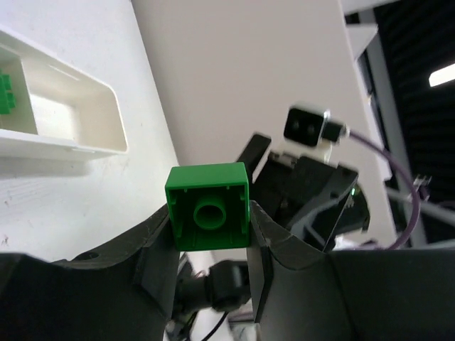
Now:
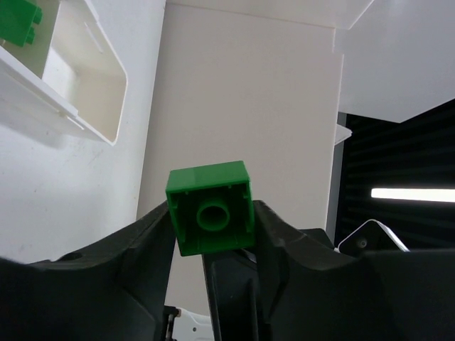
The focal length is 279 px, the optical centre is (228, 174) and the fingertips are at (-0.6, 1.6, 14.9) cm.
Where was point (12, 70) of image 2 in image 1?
[11, 139]
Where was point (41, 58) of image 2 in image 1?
[29, 115]
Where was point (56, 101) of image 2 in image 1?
[56, 144]
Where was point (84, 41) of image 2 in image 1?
[59, 79]
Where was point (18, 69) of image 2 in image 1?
[14, 136]
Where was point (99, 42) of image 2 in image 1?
[71, 74]
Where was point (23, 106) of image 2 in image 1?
[40, 156]
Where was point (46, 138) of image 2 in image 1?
[73, 170]
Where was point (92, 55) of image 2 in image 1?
[73, 86]
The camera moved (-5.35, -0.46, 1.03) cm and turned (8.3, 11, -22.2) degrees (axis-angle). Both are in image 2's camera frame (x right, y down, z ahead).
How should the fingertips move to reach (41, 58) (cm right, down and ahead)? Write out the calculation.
Same point in image 1: (29, 115)
Lens distortion: small
Corrected for the turn = (29, 115) rotated by (-8.3, -11, 22.2) degrees = (-16, 60)
Disparity in x = -16 - 41 = -57 px
Pixels from centre = -16 - 228 = -244 px
Depth = (focal length × move right - pixels from centre × move ahead) / disparity = (279 × (-5.35) - (-244) × 1.03) / (-57) = (-1492.65 - (-251.32)) / (-57) = -1241.33 / (-57) = 21.8 cm
Right of the camera ≈ -14.9 cm
Down from the camera ≈ -9.2 cm
Offset = (right, down, depth) - fingertips = (-14.9, -9.2, 21.8) - (-0.6, 1.6, 14.9) = (-14.3, -10.8, 6.9) cm
Between the fingers? no
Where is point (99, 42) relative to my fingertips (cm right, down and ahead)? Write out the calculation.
Same point in image 1: (71, 74)
Lens distortion: small
Corrected for the turn = (71, 74) rotated by (-8.3, -11, 22.2) degrees = (53, 43)
Disparity in x = 53 - 99 = -46 px
Pixels from centre = 53 - 228 = -175 px
Depth = (focal length × move right - pixels from centre × move ahead) / disparity = (279 × (-5.35) - (-175) × 1.03) / (-46) = (-1492.65 - (-180.25)) / (-46) = -1312.4 / (-46) = 28.5 cm
Right of the camera ≈ -13.4 cm
Down from the camera ≈ -13.6 cm
Offset = (right, down, depth) - fingertips = (-13.4, -13.6, 28.5) - (-0.6, 1.6, 14.9) = (-12.8, -15.2, 13.6) cm
Between the fingers? no
